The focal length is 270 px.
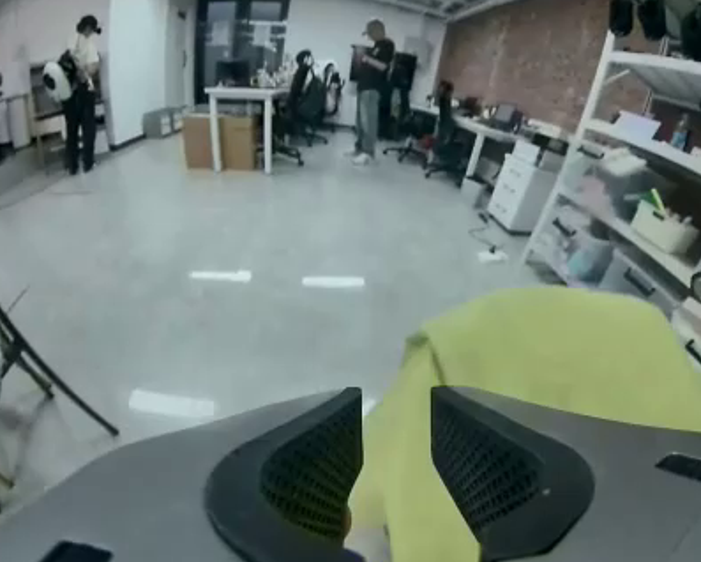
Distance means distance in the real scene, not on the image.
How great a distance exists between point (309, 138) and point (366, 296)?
10.367 ft

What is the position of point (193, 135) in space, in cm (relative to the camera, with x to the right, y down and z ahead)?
(-151.0, -131.6, 216.1)

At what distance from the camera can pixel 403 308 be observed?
1.195 m

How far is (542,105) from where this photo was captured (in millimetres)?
1893

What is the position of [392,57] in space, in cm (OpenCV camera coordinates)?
(39.3, -245.8, 234.7)

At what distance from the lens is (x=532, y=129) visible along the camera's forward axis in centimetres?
163.2

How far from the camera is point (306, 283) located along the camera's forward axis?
126.6 centimetres

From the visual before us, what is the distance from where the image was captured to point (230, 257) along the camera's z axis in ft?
4.469

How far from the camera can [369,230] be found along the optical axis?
1.736 m

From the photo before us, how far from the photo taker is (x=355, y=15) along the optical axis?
3.464 meters

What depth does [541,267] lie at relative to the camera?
1601 millimetres

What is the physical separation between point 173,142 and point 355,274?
11.835ft

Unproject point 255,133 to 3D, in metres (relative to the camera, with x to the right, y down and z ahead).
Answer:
(-0.920, -1.344, 2.245)

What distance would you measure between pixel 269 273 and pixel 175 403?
704mm

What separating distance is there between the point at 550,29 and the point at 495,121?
119.8cm

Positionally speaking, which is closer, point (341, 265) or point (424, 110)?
point (341, 265)

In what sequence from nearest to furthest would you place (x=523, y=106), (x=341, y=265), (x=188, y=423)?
(x=188, y=423) → (x=341, y=265) → (x=523, y=106)

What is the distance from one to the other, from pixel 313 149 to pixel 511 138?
2401 millimetres

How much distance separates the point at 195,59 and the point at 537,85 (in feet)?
19.374

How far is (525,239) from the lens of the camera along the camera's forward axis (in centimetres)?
193.3

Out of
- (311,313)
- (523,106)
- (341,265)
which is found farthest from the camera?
(523,106)

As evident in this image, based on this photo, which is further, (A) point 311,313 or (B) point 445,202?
(B) point 445,202

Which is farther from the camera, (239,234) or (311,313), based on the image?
(239,234)
